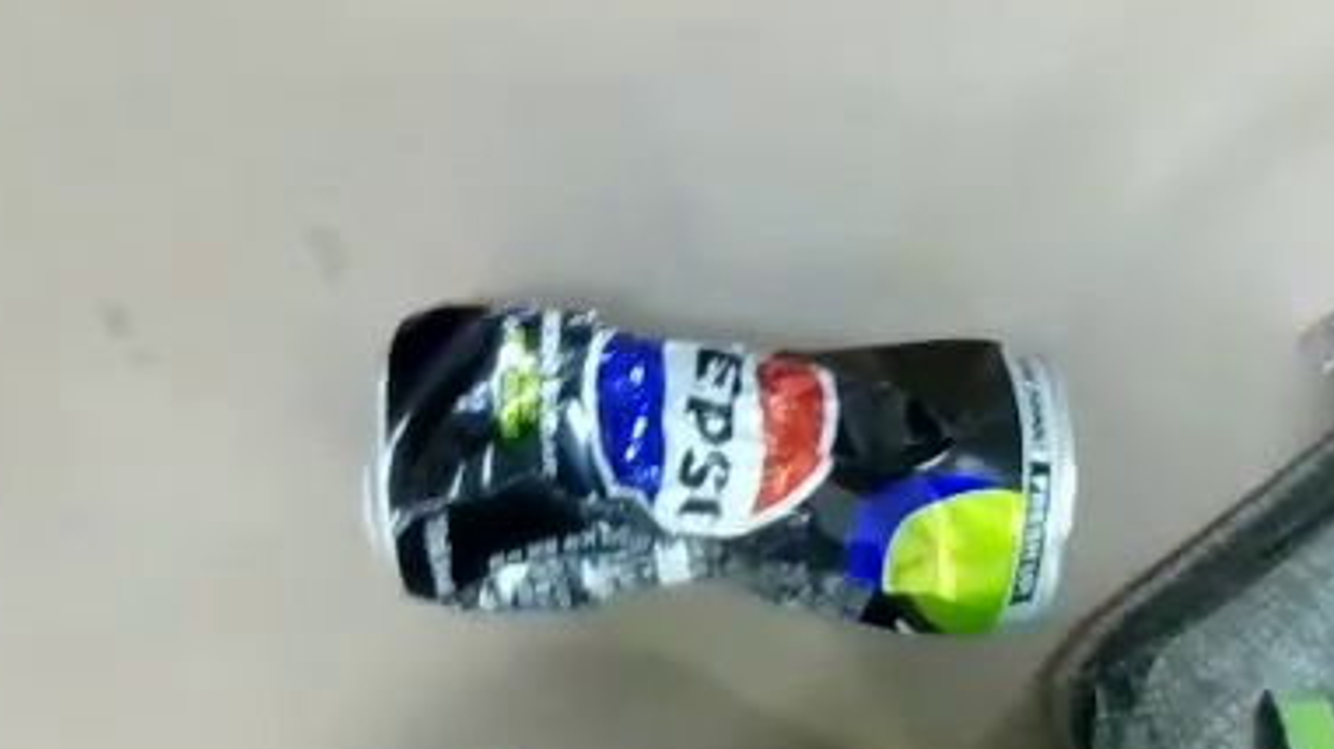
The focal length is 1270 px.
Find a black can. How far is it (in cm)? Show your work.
Position in the image: (726, 474)
Opposite edges: (377, 451), (1073, 488)
Apparent span = √((1073 - 377)² + (488 - 451)²) = 697 px
Physical span ≈ 12.5 cm
Distance = focal length · physical span / apparent span = 1270 · 12.5 / 697 = 22.8 cm
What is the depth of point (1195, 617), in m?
0.234
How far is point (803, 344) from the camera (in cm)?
27.3
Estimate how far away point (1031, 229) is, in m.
0.265
